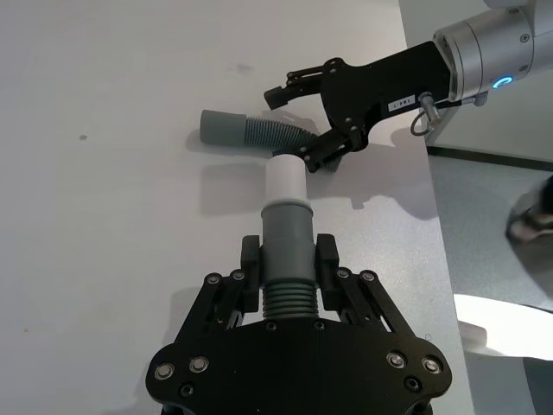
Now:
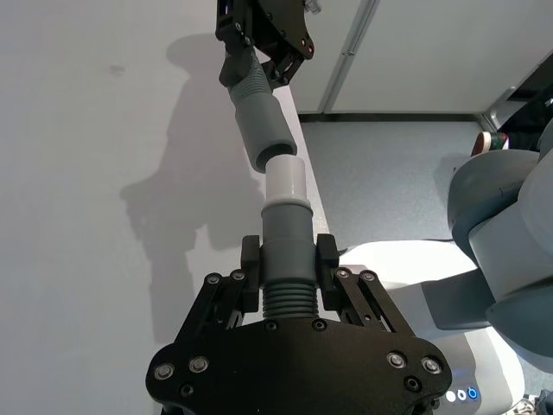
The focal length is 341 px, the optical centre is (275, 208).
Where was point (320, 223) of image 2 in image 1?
[440, 266]
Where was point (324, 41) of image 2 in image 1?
hidden
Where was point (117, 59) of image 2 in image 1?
[246, 60]
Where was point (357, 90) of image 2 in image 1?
[468, 125]
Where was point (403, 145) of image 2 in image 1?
[513, 192]
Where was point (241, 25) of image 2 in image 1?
moved
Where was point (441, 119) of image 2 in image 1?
out of view
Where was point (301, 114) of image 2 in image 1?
hidden
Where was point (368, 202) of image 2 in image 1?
[461, 248]
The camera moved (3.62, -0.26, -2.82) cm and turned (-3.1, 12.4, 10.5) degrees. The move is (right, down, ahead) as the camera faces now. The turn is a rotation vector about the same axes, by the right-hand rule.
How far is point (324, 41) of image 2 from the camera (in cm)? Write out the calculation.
Match in image 1: hidden, so can't triangulate
Depth by eye ≈ 132.1 cm
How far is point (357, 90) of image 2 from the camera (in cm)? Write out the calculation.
Match in image 1: (468, 125)
Lens distortion: small
Corrected for the turn = (468, 125) rotated by (3.1, -12.4, -10.5) degrees = (365, 88)
Disparity in x = 365 − 357 = 8 px, too small to triangulate
Depth by eye ≈ 161.7 cm
